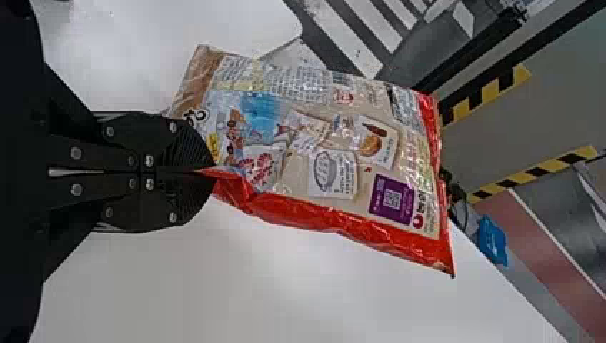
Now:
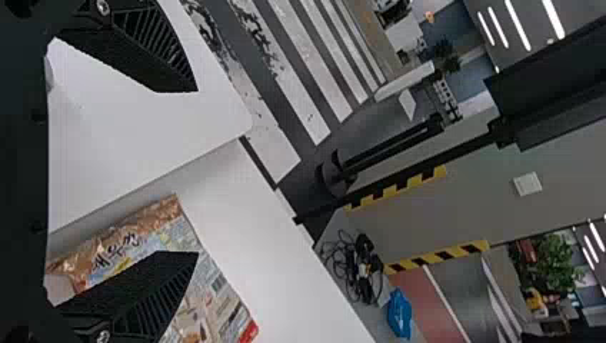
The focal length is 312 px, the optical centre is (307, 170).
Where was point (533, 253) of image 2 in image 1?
out of view
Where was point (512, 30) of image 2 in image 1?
out of view
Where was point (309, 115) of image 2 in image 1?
[356, 51]
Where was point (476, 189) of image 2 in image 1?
[572, 86]
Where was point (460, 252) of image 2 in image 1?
[559, 165]
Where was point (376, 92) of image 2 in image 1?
[426, 12]
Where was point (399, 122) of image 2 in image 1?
[456, 41]
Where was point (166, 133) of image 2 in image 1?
[210, 38]
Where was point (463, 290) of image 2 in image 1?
[562, 212]
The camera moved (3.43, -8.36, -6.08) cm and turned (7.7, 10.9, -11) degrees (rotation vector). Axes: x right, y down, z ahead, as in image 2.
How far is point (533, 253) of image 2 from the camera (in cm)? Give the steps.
Same point in image 1: out of view, so can't triangulate
Depth ≈ 917.4 cm
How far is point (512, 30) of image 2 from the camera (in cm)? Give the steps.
Same point in image 1: out of view, so can't triangulate
Depth ≈ 735.1 cm
